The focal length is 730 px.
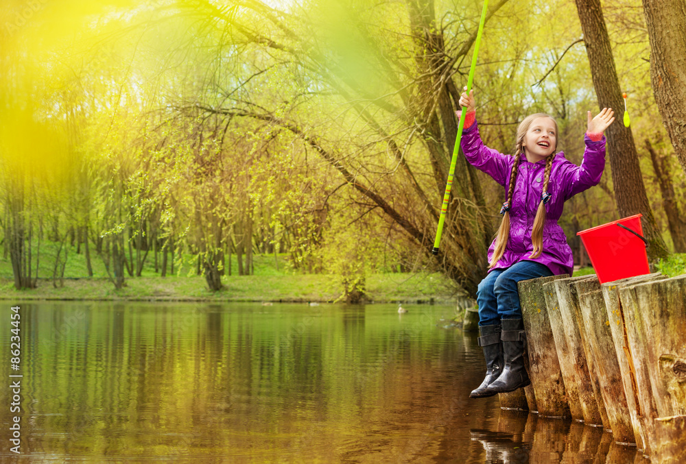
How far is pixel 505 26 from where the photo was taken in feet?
42.2

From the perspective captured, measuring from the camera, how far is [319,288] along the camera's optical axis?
29.4 meters

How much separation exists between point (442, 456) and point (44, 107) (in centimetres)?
552

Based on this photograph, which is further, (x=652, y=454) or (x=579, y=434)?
(x=579, y=434)

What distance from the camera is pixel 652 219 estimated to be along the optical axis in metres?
10.3

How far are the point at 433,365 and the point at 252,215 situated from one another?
219 inches

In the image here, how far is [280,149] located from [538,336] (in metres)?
7.38

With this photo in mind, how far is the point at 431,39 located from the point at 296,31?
2.03m

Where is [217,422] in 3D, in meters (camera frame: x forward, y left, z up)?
(4.78, 0.82, -1.25)

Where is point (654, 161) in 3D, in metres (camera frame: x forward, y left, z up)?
(23.64, -10.08, 2.29)

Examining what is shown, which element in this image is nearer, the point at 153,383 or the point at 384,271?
the point at 153,383

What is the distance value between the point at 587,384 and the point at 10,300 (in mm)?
25546

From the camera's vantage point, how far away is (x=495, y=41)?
13.4 metres

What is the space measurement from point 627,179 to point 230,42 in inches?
236

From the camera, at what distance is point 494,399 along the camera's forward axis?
20.0 ft

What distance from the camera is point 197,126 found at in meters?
12.2

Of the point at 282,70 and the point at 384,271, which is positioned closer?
the point at 282,70

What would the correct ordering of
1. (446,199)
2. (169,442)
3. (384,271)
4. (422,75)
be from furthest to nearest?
1. (384,271)
2. (422,75)
3. (446,199)
4. (169,442)

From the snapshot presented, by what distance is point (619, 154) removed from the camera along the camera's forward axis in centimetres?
1015

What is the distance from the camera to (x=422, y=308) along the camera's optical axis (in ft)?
78.5

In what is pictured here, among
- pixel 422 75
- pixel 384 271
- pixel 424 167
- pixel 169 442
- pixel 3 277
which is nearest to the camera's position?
pixel 169 442

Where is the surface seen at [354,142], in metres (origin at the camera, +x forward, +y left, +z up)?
(10.52, -0.16, 1.29)

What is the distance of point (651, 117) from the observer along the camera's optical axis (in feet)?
62.6
